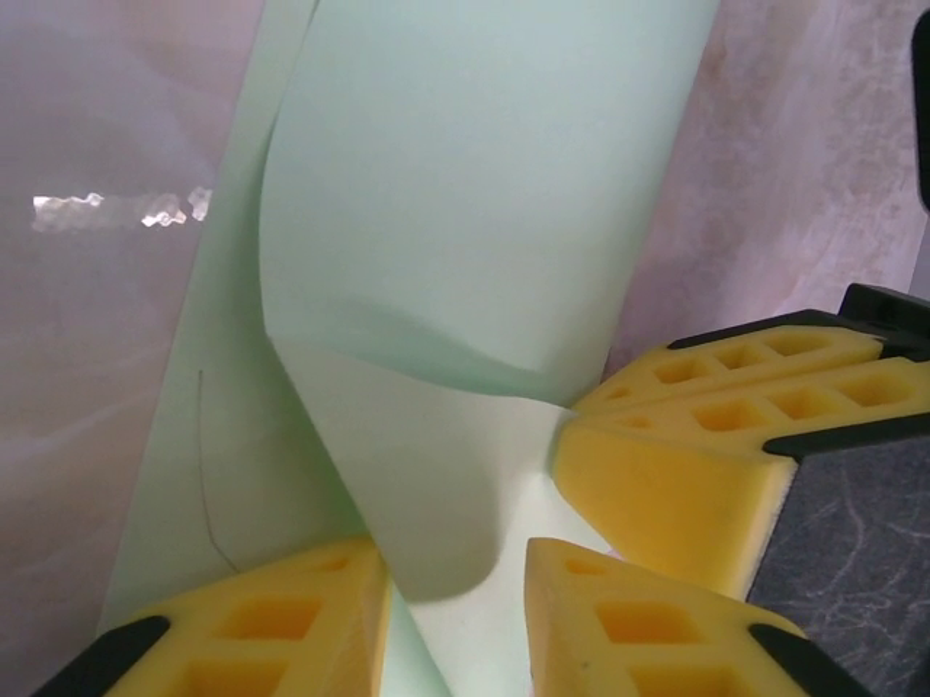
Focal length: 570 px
Q: Hey, is the paper at pixel x=470, y=151 within 10 centimeters of your fingertips right now? Reply YES or NO.
A: YES.
Q: The thin curved scratch at pixel x=201, y=478: how do the jaws need to move on all three axes to get there? Give it in cm. No need to be exact. Tell me briefly.
A: About 3 centimeters left, 2 centimeters up and 1 centimeter back.
